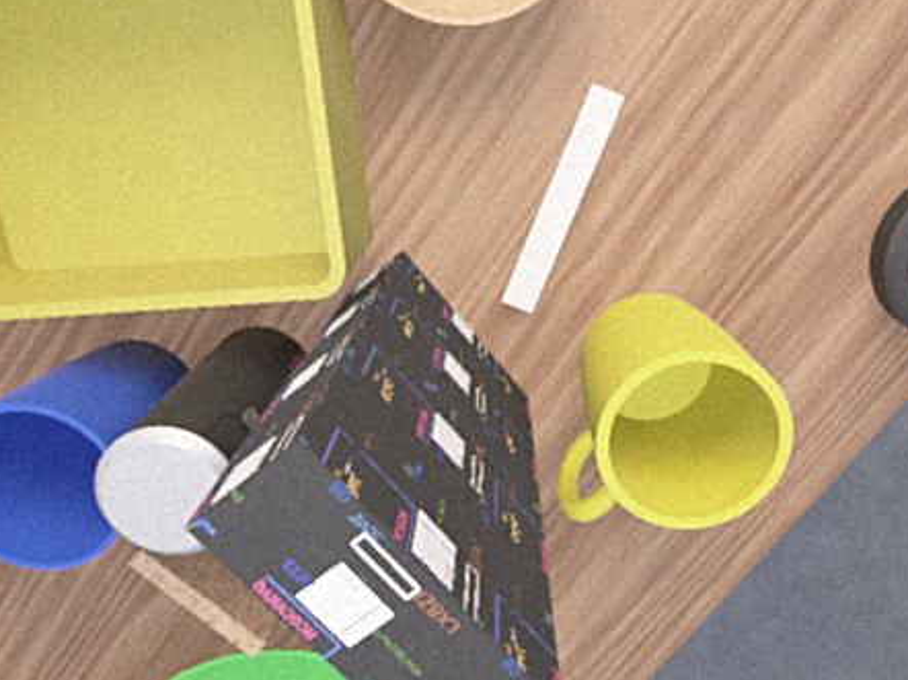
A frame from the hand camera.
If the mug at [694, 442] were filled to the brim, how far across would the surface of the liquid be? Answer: approx. 7.1 cm
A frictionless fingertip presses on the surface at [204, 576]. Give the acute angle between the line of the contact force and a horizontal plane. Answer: approx. 0 degrees
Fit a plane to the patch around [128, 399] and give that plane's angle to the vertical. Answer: approx. 3 degrees
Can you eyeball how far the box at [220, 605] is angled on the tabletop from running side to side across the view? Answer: approx. 44 degrees
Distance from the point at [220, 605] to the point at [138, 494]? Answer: approx. 15.8 cm
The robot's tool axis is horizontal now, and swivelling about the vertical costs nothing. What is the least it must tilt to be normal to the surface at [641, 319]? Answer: approx. 2 degrees
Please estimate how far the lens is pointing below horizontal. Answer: approx. 72 degrees
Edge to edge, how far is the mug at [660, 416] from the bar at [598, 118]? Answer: approx. 3.2 cm
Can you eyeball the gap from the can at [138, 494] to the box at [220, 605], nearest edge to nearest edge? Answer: approx. 7.7 cm
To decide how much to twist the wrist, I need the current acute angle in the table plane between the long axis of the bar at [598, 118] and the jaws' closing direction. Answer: approx. 69 degrees
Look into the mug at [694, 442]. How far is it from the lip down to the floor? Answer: approx. 9.5 cm
